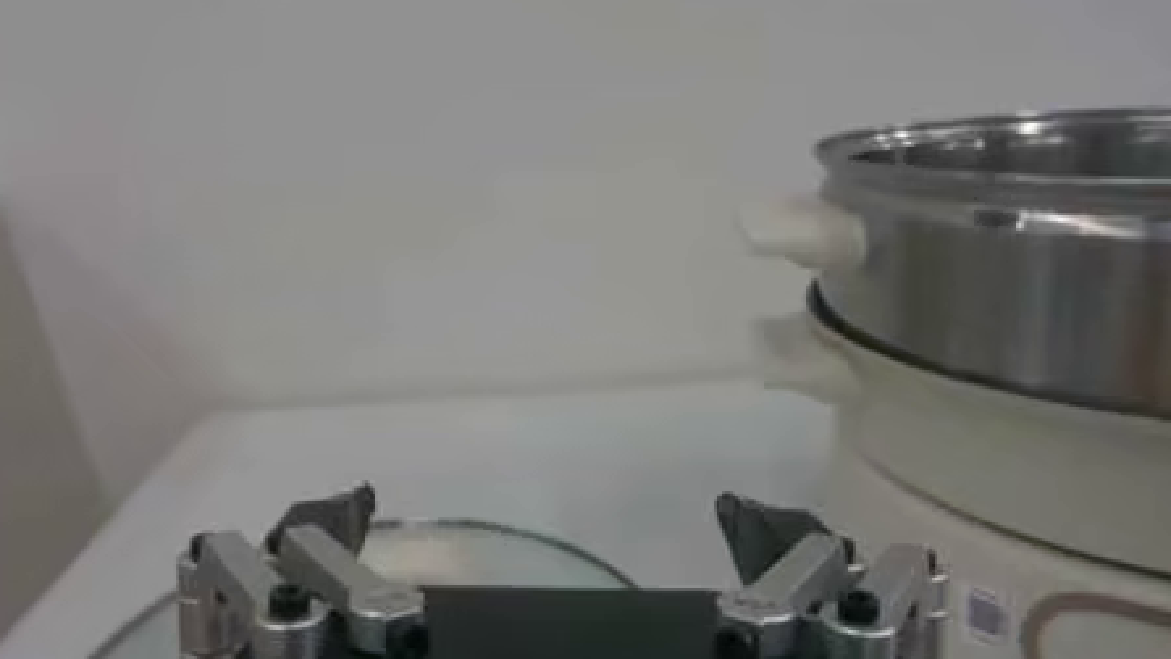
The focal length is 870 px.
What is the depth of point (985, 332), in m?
0.298
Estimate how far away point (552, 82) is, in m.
0.677
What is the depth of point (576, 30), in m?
0.667
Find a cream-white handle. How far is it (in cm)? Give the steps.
Location: (802, 229)
Edges: (741, 232), (865, 232)
Apparent size = 865 − 741 = 124 px
True size ≈ 4.8 cm
Distance = focal length × true size ÷ apparent size = 870 × 4.8 ÷ 124 = 33.7 cm
